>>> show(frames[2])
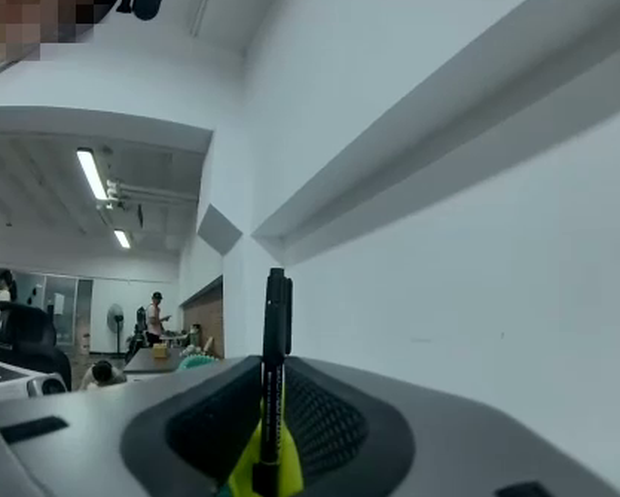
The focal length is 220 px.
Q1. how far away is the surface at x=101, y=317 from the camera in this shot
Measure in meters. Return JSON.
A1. {"value_m": 4.09}

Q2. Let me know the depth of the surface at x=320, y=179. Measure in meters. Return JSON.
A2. {"value_m": 0.61}

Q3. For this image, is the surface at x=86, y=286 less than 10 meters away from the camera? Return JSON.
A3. {"value": true}

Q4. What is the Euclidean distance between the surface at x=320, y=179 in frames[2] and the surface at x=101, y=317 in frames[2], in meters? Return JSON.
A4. {"value_m": 6.57}

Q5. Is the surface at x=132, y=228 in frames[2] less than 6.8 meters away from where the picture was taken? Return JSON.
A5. {"value": true}

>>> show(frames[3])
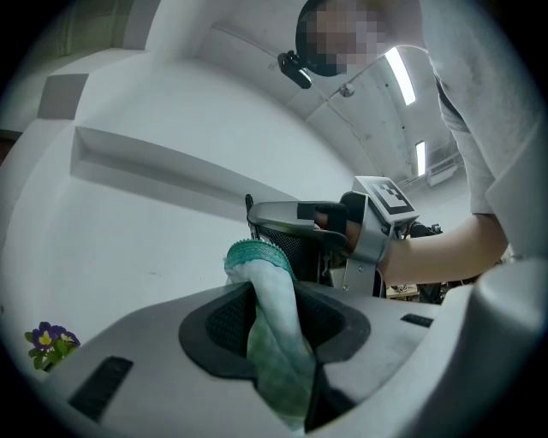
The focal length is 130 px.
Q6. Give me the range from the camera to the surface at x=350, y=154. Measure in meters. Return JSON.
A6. {"value_m": 2.23}

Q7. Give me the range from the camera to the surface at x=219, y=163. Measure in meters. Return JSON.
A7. {"value_m": 0.50}

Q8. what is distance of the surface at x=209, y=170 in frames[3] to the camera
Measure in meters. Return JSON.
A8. {"value_m": 0.52}

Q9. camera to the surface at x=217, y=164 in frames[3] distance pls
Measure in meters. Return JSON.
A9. {"value_m": 0.49}

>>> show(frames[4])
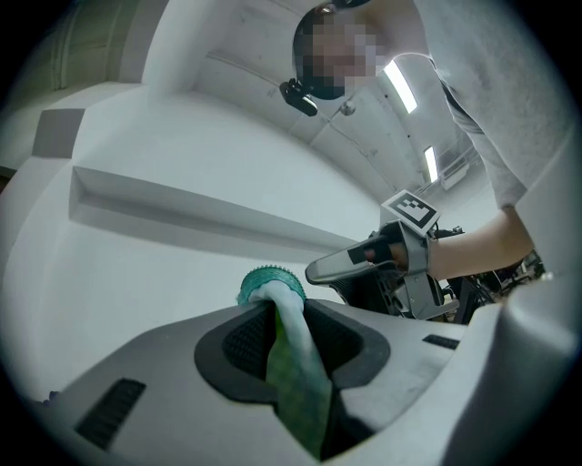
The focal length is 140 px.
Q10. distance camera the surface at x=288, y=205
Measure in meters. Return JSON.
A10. {"value_m": 0.73}

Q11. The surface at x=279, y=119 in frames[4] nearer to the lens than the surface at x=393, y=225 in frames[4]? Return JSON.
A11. {"value": false}

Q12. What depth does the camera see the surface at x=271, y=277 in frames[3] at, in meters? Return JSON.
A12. {"value_m": 0.10}

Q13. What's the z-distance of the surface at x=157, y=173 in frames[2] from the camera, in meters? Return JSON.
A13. {"value_m": 2.77}

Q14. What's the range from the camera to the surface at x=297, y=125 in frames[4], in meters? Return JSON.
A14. {"value_m": 1.61}

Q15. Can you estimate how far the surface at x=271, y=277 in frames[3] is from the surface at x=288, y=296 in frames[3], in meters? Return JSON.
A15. {"value_m": 0.02}

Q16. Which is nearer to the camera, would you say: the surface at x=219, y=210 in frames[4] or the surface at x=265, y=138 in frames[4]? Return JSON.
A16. {"value": "surface at x=219, y=210 in frames[4]"}

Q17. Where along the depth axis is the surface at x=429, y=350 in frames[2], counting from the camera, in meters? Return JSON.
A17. {"value_m": 0.46}

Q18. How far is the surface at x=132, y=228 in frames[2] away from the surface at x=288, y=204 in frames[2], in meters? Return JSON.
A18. {"value_m": 4.32}

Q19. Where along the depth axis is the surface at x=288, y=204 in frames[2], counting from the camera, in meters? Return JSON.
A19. {"value_m": 0.73}

